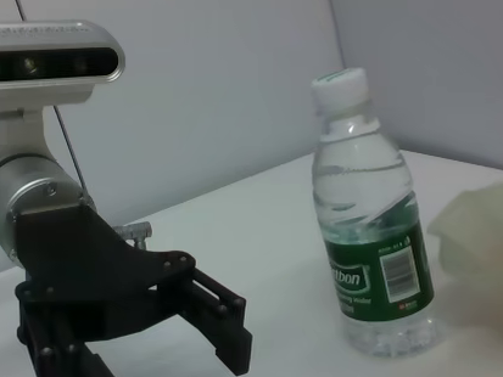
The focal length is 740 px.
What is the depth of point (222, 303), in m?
0.395
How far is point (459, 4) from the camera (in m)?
0.685
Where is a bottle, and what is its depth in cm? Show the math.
Pixel: (363, 186)
Edges: (337, 74), (398, 355)
Apparent size = √((398 − 337)² + (355 − 74)²) = 288 px
True size ≈ 18.2 cm
Depth = focal length × true size ÷ apparent size = 740 × 18.2 ÷ 288 = 46.8 cm
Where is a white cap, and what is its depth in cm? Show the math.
Pixel: (339, 91)
Edges: (314, 99), (367, 83)
Apparent size = √((367 − 314)² + (99 − 83)²) = 55 px
True size ≈ 3.1 cm
Depth = focal length × true size ÷ apparent size = 740 × 3.1 ÷ 55 = 41.7 cm
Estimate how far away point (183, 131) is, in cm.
91.1
